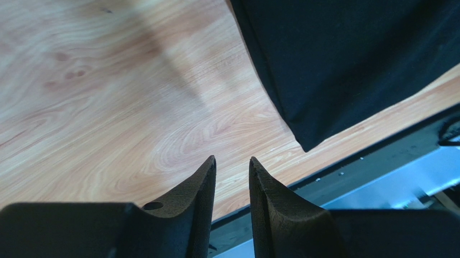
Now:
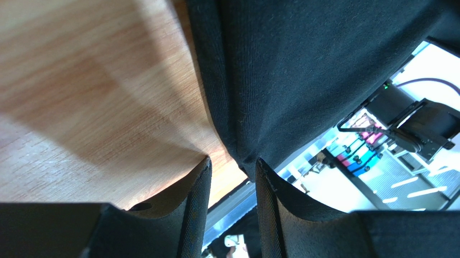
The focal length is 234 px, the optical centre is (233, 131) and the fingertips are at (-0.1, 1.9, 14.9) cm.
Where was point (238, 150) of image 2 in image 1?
[285, 117]
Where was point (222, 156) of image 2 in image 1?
[276, 122]
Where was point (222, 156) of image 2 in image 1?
[275, 121]
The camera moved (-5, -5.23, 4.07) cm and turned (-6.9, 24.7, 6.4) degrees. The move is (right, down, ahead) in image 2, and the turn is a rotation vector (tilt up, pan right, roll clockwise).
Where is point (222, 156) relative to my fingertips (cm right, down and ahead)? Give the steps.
In image 1: (276, 122)
Lens distortion: small
Without the rotation = (276, 122) rotated by (6.9, -24.7, -6.4) degrees = (170, 94)
Shift in y = 94 - 156 = -62 px
Pixels from centre = 94 - 131 = -37 px
Depth = (focal length * move down - pixels from centre * move ahead) / shift = (234 * (-5.23) - (-37) * 4.07) / (-62) = (-1223.82 - (-150.59)) / (-62) = -1073.23 / (-62) = 17.3 cm
Right of the camera = (x - centre x) * depth / focal length = (222 - 233) * 17.3 / 234 = -0.8 cm
Down from the camera = (y - centre y) * depth / focal length = (156 - 131) * 17.3 / 234 = 1.8 cm
From the fingertips = (right, down, depth) - fingertips = (-0.8, 1.8, 17.3) - (-0.1, 1.9, 14.9) = (-0.7, -0.1, 2.4) cm
Between the fingers? no
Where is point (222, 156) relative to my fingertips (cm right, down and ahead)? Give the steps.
In image 1: (275, 121)
Lens distortion: small
Without the rotation = (275, 121) rotated by (6.9, -24.7, -6.4) degrees = (169, 93)
Shift in y = 93 - 156 = -63 px
Pixels from centre = 93 - 131 = -38 px
Depth = (focal length * move down - pixels from centre * move ahead) / shift = (234 * (-5.23) - (-38) * 4.07) / (-63) = (-1223.82 - (-154.66)) / (-63) = -1069.16 / (-63) = 17.0 cm
Right of the camera = (x - centre x) * depth / focal length = (222 - 233) * 17.0 / 234 = -0.8 cm
Down from the camera = (y - centre y) * depth / focal length = (156 - 131) * 17.0 / 234 = 1.8 cm
From the fingertips = (right, down, depth) - fingertips = (-0.8, 1.8, 17.0) - (-0.1, 1.9, 14.9) = (-0.7, -0.1, 2.1) cm
Between the fingers? maybe
